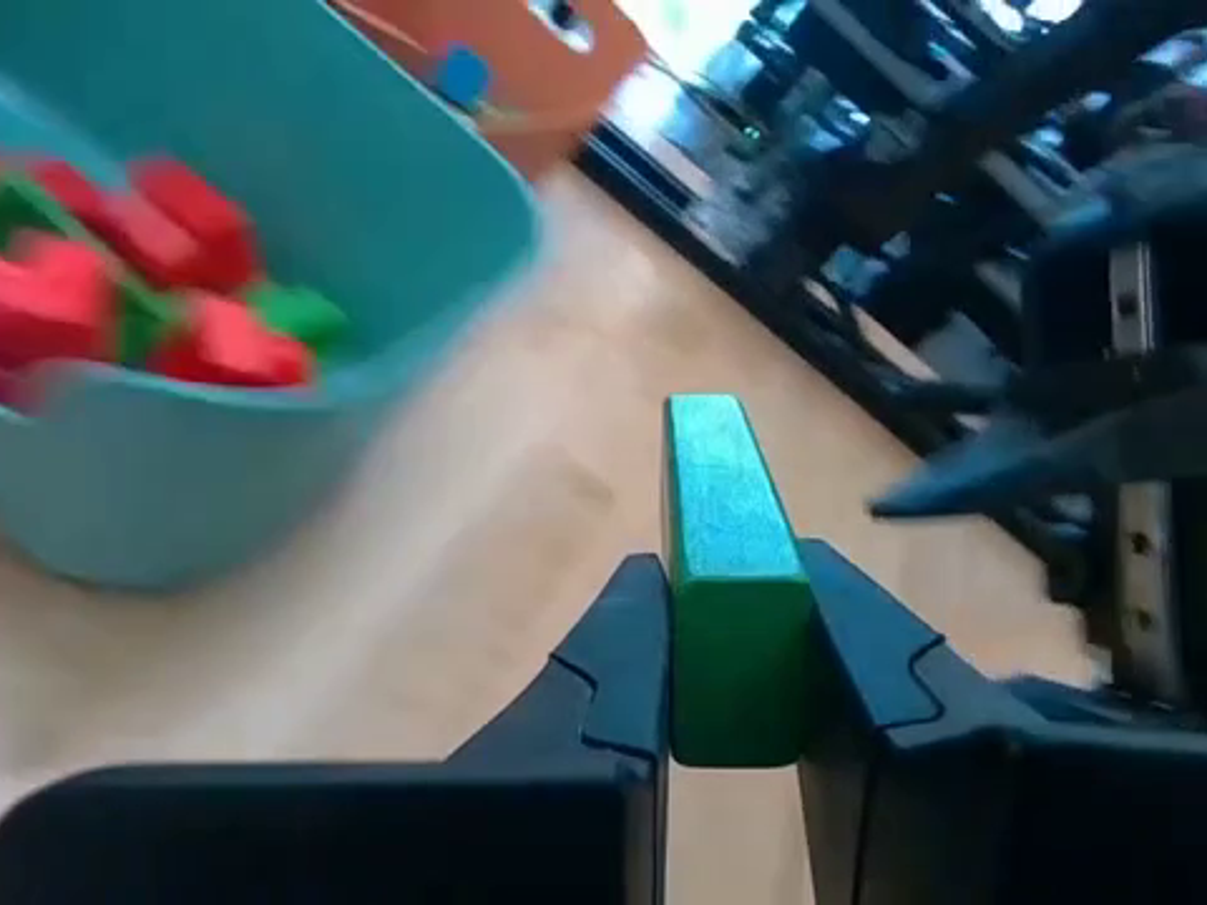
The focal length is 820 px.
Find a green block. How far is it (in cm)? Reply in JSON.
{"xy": [740, 586], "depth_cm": 8.1}
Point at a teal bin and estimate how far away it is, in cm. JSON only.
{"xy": [142, 486], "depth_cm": 20.2}
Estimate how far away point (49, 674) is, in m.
0.227
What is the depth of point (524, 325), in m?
0.461
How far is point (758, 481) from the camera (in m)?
0.102
